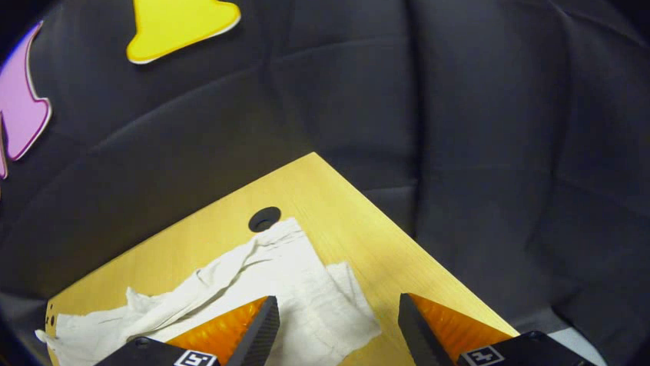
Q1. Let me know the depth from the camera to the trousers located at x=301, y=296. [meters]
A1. 0.207

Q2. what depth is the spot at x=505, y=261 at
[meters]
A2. 0.457

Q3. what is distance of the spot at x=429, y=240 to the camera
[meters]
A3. 0.551

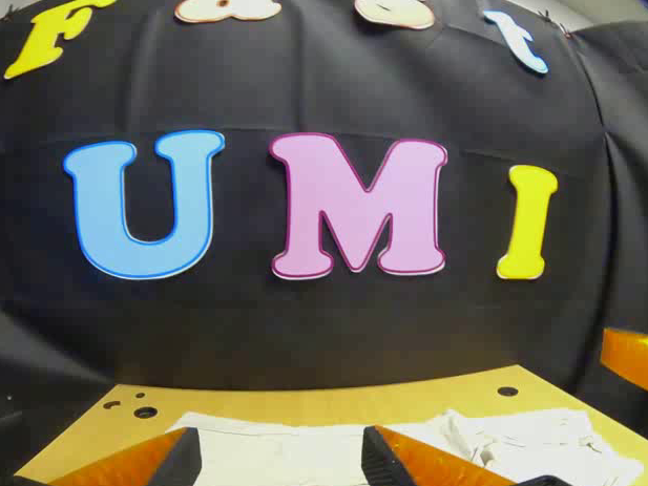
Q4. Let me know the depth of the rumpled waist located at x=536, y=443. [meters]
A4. 0.384

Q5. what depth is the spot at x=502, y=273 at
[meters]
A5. 0.651

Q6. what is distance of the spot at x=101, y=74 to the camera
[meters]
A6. 0.468

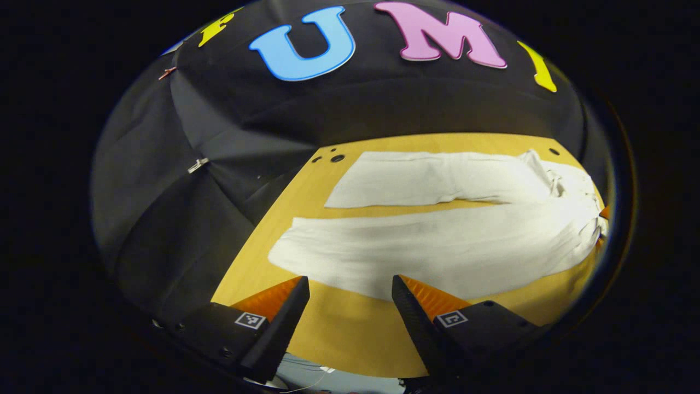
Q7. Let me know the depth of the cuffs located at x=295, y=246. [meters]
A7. 0.306

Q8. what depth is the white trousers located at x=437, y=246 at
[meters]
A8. 0.225

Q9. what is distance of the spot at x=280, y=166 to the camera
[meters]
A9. 0.682

